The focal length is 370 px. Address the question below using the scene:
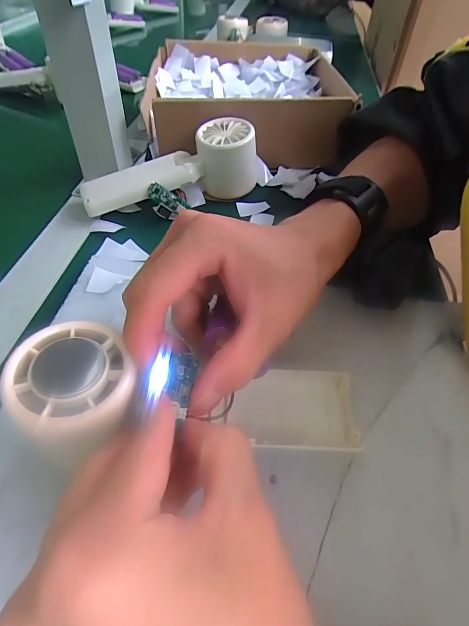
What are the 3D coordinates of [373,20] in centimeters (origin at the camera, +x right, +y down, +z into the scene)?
(31.4, -65.9, 84.0)

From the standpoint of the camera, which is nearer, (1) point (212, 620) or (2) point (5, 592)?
(1) point (212, 620)

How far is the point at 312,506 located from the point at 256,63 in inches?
20.10

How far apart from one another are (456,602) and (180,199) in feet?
1.059

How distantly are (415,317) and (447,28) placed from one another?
21.63 inches

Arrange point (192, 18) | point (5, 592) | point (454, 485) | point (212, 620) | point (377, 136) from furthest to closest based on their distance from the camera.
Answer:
point (192, 18)
point (377, 136)
point (454, 485)
point (5, 592)
point (212, 620)

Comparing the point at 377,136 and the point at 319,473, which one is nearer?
the point at 319,473

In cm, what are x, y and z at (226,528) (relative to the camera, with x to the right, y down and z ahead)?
(-0.2, 6.2, 10.8)

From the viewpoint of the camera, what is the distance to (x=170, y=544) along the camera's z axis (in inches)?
3.80

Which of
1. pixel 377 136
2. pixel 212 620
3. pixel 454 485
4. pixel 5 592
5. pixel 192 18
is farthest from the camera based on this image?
pixel 192 18

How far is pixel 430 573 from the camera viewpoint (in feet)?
0.542

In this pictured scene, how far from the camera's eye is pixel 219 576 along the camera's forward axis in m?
0.096

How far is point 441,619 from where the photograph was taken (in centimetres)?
15.5

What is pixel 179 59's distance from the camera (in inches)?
18.74

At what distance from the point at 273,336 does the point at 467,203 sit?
6.19 inches

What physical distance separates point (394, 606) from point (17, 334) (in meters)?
0.263

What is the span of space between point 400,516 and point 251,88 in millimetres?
473

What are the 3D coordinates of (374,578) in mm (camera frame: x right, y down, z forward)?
(62, 116, 163)

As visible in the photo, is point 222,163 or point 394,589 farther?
point 222,163

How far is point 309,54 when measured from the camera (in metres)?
0.502

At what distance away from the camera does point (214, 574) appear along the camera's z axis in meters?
0.096

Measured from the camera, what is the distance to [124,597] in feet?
0.278

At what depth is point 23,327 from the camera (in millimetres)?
261
